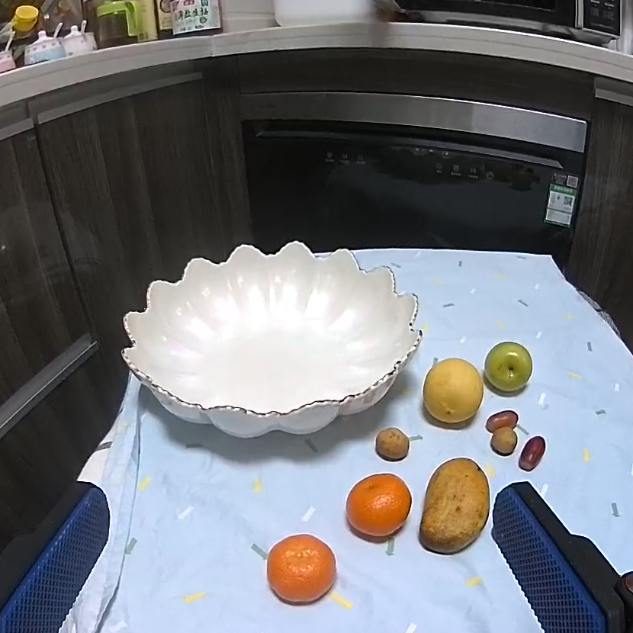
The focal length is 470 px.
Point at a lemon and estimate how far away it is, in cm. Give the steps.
Location: (452, 393)
Endpoints: (453, 358), (453, 423)
Span in pixels = 423 - 358 = 65 px
Physical span ≈ 5.7 cm
Distance from the camera = focal length × physical span / span in pixels = 470 × 5.7 / 65 = 41.2 cm
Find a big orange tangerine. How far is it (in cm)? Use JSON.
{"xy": [300, 568], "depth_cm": 26.9}
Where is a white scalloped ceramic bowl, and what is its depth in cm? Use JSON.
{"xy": [287, 341], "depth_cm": 50.5}
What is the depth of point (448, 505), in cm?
30.3
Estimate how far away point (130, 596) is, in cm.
28.0
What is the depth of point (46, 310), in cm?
55.7
